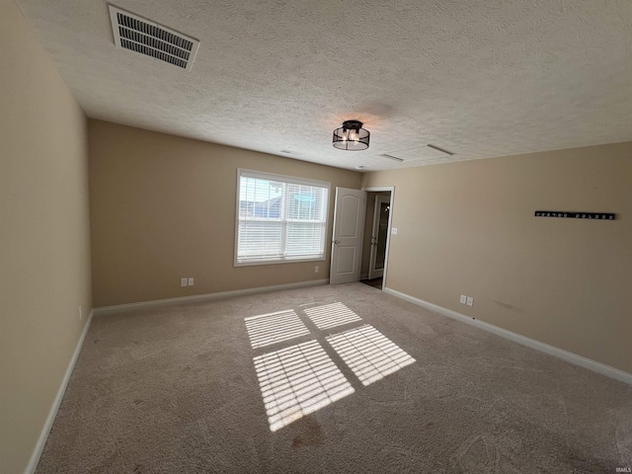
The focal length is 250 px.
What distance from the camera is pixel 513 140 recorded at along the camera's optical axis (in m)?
2.79

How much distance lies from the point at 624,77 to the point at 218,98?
9.06 ft

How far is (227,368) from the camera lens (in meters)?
2.38

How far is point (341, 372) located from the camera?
7.98 ft

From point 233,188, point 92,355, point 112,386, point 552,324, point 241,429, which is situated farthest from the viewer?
point 233,188

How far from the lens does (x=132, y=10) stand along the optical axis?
1.24 meters

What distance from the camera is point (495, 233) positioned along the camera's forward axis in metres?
3.54

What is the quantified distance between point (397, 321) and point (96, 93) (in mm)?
4288

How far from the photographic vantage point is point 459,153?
3.47m

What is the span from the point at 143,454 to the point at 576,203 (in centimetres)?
451

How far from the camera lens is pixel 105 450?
153cm

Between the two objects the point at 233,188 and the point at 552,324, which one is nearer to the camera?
the point at 552,324

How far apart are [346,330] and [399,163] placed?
290cm

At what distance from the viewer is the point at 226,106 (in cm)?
234

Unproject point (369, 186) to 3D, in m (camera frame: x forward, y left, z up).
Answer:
(5.45, -1.16, 1.09)

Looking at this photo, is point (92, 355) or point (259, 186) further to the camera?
point (259, 186)

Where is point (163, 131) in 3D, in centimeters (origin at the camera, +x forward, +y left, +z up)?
(335, 202, 139)

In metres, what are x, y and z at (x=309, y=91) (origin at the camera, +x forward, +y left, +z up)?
(1.95, 0.05, 1.12)

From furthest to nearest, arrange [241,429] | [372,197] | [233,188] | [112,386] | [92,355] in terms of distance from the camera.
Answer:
[372,197] → [233,188] → [92,355] → [112,386] → [241,429]

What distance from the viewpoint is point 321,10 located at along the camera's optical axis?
117 cm

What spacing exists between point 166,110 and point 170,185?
1.26 m

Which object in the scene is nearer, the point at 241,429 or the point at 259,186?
the point at 241,429

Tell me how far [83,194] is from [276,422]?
9.92 feet
